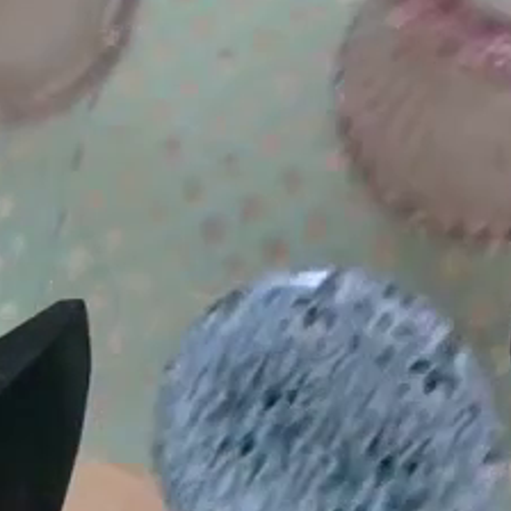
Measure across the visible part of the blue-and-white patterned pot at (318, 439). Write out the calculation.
Actual size ≈ 6.2 cm
Edges: (157, 467), (499, 424)
Apparent size = √((499 - 157)² + (467 - 424)²) = 345 px
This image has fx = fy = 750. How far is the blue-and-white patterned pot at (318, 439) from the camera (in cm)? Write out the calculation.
Depth = focal length · actual size / apparent size = 750 · 6.2 / 345 = 13.5 cm
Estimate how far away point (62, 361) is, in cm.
9.1
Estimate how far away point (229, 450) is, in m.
0.134
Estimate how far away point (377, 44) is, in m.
0.171
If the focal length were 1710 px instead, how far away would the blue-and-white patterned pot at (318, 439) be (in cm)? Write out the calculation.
Depth = focal length · actual size / apparent size = 1710 · 6.2 / 345 = 30.7 cm
